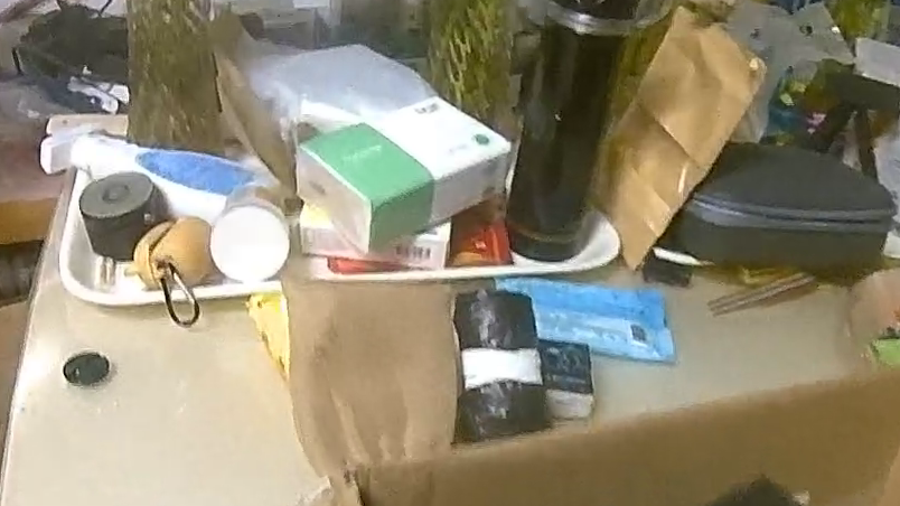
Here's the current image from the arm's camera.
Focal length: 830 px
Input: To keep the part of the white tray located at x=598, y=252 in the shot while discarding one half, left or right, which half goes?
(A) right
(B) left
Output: (B)
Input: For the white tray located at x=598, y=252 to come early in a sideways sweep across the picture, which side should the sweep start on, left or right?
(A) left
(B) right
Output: (B)
